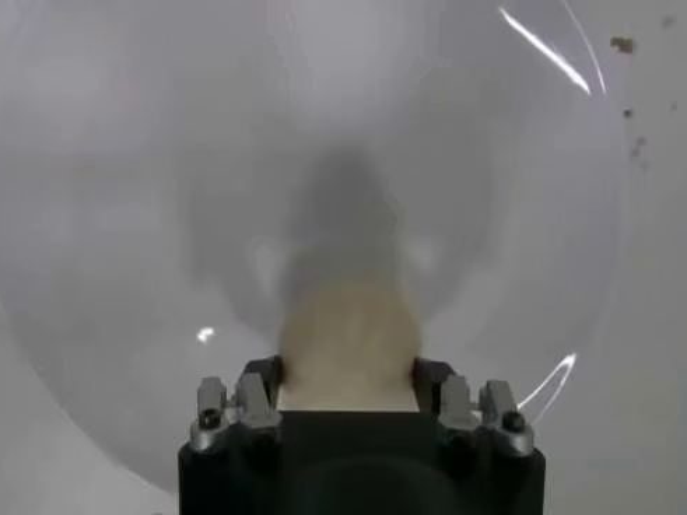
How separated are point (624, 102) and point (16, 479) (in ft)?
1.288

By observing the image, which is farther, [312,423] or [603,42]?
[603,42]

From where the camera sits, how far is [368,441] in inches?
5.86

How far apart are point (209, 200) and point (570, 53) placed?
7.93 inches

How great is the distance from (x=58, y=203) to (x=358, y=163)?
15.2 cm

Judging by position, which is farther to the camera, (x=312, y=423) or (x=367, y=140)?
(x=367, y=140)

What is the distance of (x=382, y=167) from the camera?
24.7 cm

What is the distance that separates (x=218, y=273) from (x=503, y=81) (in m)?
0.181

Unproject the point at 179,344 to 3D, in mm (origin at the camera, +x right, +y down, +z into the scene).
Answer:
(-86, 46, 237)

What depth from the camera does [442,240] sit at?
0.838 feet

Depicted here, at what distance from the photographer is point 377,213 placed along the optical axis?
0.817ft

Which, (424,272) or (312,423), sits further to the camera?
(424,272)

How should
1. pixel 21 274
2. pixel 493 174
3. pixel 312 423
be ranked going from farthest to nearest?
pixel 493 174, pixel 21 274, pixel 312 423

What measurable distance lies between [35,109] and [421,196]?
0.639 feet

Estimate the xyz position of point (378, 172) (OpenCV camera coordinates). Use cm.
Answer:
(1.8, -4.5, 24.7)

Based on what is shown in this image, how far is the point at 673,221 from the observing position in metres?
0.279

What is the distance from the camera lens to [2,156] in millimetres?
206

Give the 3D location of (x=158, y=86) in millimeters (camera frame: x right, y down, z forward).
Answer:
(-91, -84, 221)

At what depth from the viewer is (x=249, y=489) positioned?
0.415 feet

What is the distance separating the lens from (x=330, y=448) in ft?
0.475

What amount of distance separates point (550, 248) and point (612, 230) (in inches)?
1.29

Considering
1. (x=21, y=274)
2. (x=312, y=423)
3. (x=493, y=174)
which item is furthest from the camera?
(x=493, y=174)

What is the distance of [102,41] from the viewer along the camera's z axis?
0.209 meters
